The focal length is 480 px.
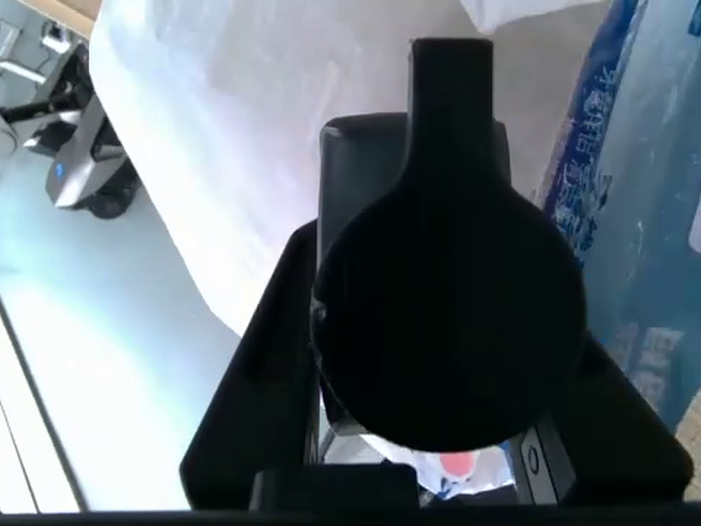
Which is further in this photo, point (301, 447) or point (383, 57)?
point (383, 57)

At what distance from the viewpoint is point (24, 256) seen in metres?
2.221

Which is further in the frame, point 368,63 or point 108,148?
point 108,148

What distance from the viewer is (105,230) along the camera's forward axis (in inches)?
74.87

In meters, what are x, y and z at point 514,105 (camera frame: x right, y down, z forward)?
(0.086, -0.082, 0.246)

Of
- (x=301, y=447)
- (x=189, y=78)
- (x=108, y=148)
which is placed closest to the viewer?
(x=301, y=447)

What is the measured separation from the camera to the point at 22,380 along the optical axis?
199.7cm

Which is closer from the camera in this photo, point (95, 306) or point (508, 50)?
point (508, 50)

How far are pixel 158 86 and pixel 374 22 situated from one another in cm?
13.0

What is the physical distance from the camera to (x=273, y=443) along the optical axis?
0.235 feet

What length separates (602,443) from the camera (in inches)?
2.86

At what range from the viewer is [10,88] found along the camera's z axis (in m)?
2.161

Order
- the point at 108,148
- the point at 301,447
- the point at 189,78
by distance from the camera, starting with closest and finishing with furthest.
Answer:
the point at 301,447 < the point at 189,78 < the point at 108,148

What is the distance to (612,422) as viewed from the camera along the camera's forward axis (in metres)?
0.076

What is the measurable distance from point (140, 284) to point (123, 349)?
0.240m

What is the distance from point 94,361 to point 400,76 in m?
1.835

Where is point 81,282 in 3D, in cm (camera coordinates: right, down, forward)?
(-108.0, 7.8, 191.6)

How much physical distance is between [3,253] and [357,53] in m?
2.662

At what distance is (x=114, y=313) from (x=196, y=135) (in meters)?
1.739

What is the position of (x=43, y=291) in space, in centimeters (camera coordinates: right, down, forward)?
(-132.4, 12.2, 205.7)

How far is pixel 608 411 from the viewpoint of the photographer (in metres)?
0.077

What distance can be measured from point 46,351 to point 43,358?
1.19 inches

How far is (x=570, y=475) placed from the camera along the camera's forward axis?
7.0cm
